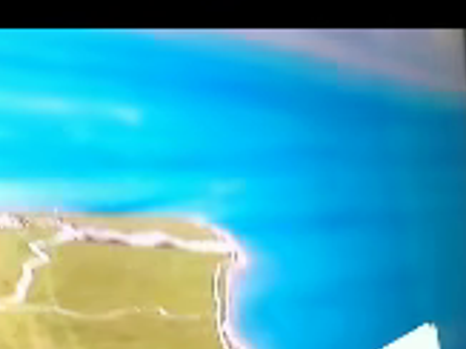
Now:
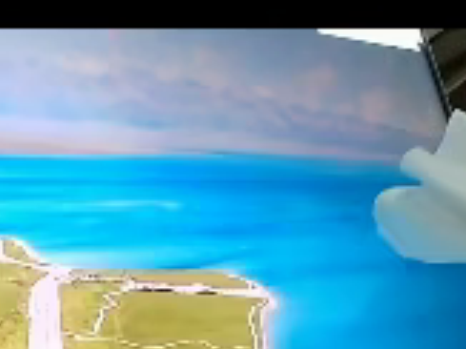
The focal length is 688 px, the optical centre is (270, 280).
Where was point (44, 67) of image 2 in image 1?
out of view
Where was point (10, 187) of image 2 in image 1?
out of view
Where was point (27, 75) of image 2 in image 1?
out of view
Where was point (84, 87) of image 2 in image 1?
out of view
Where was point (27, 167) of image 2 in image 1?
out of view
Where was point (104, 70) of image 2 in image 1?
out of view
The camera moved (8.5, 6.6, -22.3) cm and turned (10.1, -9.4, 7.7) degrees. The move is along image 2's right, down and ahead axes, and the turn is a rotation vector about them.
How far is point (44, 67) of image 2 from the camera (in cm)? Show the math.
In image 1: out of view, so can't triangulate
Depth ≈ 65.2 cm
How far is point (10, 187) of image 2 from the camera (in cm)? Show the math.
In image 1: out of view, so can't triangulate
Depth ≈ 58.0 cm
